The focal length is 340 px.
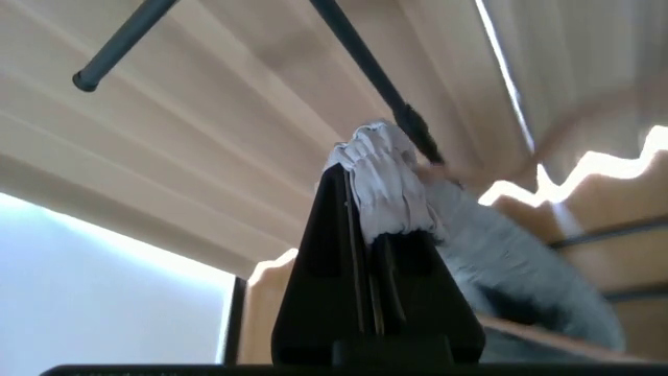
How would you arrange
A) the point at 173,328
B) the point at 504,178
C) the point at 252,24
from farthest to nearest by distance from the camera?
the point at 173,328
the point at 504,178
the point at 252,24

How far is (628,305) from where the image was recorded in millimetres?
849

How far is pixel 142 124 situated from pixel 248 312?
1.049 m

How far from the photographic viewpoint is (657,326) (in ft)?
2.641

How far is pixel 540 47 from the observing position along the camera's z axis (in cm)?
66.7

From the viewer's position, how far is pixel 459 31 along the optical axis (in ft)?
2.102

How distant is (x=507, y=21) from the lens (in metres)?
0.620

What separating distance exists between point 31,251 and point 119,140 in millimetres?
497

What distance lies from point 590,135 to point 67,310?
1.598 meters

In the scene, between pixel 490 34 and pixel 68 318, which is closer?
pixel 490 34

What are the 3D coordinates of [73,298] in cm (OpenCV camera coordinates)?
(-81.8, 36.3, 109.3)

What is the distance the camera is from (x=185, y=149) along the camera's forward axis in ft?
3.120

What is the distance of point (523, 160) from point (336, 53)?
62.3 centimetres

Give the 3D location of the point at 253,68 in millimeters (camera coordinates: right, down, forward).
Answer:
(-158, -247, 720)

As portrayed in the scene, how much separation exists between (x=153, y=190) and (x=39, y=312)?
489 mm

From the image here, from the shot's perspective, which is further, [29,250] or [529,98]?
[29,250]

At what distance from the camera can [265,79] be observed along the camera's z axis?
74.7 centimetres

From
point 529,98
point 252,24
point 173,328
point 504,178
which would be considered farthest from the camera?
point 173,328

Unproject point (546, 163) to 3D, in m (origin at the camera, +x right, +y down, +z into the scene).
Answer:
(0.617, -0.063, 0.957)

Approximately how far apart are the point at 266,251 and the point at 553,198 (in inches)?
43.02

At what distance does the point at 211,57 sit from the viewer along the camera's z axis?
704mm

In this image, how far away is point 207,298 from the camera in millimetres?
1469

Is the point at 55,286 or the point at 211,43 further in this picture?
the point at 55,286
